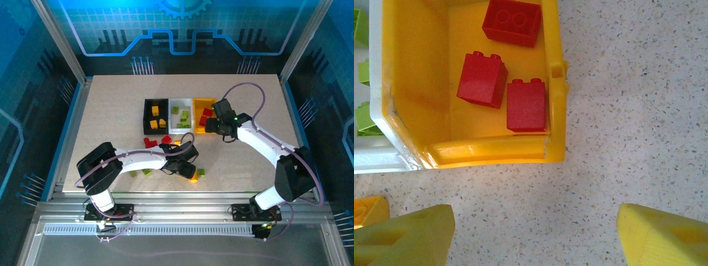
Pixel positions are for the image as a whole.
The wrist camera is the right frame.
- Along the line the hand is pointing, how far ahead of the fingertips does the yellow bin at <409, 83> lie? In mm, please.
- In the pointing direction, the distance still to close between the jaws and the yellow bin at <409, 83> is 90 millimetres.
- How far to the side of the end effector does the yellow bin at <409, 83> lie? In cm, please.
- The sideways correction needed to align the end effector with the yellow bin at <409, 83> is 9.2 centimetres left.
